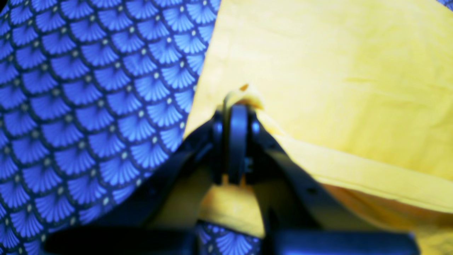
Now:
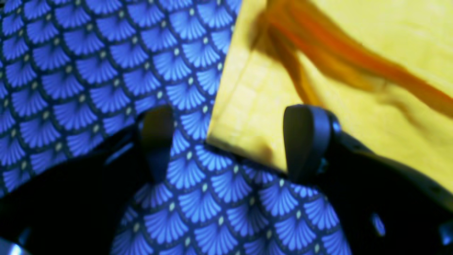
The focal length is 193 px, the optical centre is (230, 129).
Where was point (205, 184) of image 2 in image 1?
hidden
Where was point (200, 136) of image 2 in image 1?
hidden
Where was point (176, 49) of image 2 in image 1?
[141, 110]
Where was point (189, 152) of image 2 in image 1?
hidden
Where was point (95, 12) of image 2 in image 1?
[62, 76]
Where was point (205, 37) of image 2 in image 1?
[168, 98]
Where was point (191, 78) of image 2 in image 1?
[155, 138]
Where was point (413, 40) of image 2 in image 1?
[356, 95]
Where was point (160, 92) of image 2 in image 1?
[126, 153]
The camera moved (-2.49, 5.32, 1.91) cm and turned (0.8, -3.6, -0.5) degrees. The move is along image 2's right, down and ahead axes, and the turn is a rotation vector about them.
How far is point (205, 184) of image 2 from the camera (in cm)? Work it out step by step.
Same point in image 1: hidden, so can't triangulate
Depth by eye ≈ 15.0 cm
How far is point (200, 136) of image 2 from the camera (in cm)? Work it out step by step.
Same point in image 1: hidden, so can't triangulate
Depth by eye ≈ 15.5 cm
